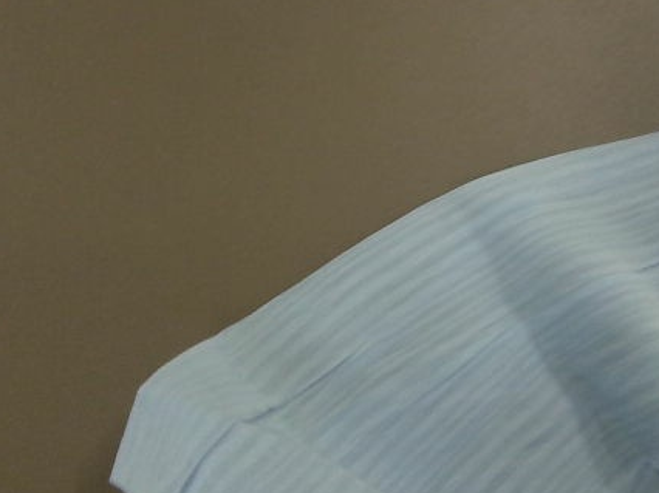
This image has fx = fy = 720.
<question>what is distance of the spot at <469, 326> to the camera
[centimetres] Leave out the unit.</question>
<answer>22.0</answer>
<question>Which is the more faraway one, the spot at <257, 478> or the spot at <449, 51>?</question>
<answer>spot at <449, 51></answer>
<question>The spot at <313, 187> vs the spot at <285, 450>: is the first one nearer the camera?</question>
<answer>no</answer>
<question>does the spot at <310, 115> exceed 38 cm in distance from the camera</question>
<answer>no</answer>
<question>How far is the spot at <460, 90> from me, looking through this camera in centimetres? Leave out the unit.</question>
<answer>26.0</answer>
